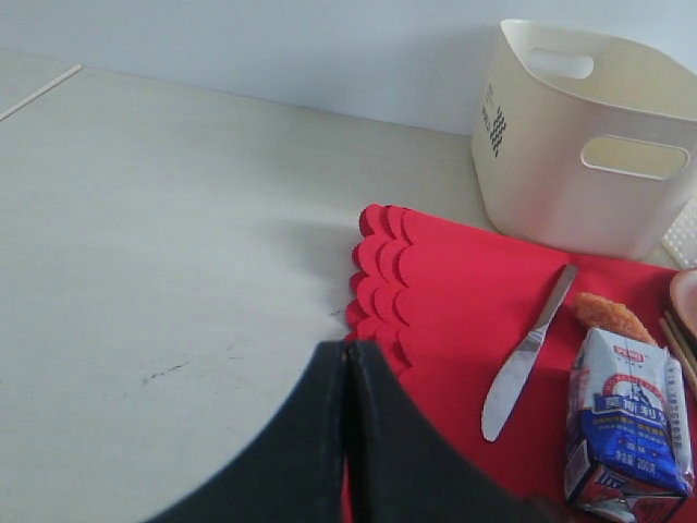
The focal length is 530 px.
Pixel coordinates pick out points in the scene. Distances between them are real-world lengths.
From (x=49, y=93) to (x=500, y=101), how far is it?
0.491 metres

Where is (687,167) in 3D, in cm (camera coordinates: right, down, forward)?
(26.3, -5.4, 41.7)

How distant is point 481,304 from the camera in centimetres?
41.0

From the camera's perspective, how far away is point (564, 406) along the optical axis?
341mm

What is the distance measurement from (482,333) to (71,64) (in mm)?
597

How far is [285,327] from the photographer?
372 mm

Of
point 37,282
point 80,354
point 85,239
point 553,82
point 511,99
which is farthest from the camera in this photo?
point 553,82

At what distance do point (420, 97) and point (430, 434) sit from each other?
2.018ft

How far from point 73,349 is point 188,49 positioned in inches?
17.11

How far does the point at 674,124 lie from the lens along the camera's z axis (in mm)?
394

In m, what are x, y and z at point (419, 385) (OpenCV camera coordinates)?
(0.046, 0.093, 0.339)

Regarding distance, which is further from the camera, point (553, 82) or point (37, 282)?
point (553, 82)

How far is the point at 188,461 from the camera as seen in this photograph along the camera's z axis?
286 mm

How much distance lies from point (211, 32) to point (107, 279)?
14.57 inches

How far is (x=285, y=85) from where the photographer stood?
665 mm

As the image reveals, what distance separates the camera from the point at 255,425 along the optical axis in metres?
0.308

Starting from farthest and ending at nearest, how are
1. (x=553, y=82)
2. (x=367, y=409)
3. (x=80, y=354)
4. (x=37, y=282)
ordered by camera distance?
(x=553, y=82) > (x=37, y=282) > (x=80, y=354) > (x=367, y=409)

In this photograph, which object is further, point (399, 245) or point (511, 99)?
point (511, 99)

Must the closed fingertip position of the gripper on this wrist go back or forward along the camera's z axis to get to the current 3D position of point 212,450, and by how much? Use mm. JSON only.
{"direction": "forward", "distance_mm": 173}

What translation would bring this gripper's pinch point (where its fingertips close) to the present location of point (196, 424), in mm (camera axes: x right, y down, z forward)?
(-86, 73, 184)

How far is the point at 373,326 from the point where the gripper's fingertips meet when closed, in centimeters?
25.5

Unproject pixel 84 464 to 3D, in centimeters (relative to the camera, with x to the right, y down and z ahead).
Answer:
(-13.4, 11.7, 27.8)

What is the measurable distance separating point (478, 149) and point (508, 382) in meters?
0.321

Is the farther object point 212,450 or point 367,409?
point 212,450

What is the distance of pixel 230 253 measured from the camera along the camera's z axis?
428 mm

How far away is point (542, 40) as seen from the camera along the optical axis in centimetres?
60.4

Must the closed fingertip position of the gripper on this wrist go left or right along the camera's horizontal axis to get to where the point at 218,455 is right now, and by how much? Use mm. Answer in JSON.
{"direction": "left", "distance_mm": 71}
